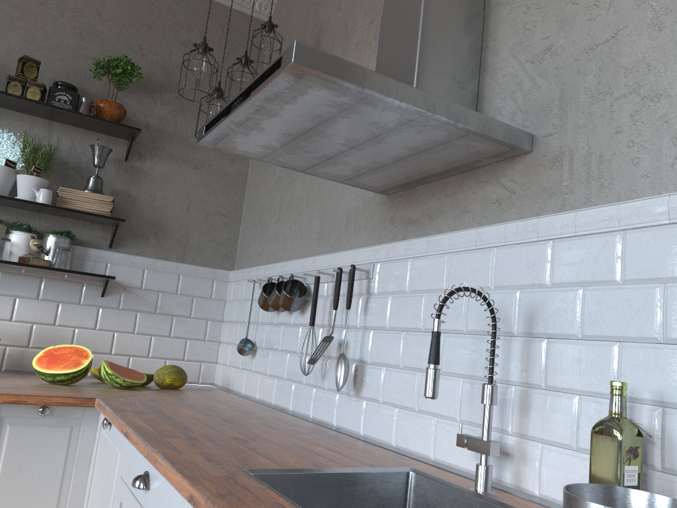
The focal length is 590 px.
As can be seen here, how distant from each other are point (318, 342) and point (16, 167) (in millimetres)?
1863

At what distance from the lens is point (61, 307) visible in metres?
2.97

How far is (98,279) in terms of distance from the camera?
3064 millimetres

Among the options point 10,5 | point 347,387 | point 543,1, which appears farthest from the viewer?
point 10,5

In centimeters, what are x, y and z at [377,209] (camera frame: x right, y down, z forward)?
(5, -17, 222)

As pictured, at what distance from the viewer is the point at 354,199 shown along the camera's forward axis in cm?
239

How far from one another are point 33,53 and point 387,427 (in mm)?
2673

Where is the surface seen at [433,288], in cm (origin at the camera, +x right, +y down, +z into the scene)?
(21, 11, 178)

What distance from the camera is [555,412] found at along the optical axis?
1.32m

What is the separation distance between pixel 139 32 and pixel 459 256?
2.59m

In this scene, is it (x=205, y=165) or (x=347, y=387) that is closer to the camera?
(x=347, y=387)

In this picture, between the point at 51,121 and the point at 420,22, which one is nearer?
the point at 420,22

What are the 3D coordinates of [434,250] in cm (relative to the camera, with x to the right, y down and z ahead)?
(22, -1, 181)

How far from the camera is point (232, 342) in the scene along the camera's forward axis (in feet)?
10.5

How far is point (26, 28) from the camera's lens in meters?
3.03

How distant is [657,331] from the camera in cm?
115

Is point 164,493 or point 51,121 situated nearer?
point 164,493

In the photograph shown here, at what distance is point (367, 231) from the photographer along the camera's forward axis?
7.42ft

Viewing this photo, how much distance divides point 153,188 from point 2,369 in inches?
46.4

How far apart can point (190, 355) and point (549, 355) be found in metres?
2.41

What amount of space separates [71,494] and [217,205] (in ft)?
5.78

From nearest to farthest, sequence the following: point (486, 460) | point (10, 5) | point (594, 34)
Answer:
1. point (486, 460)
2. point (594, 34)
3. point (10, 5)

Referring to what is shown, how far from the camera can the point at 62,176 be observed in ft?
10.1
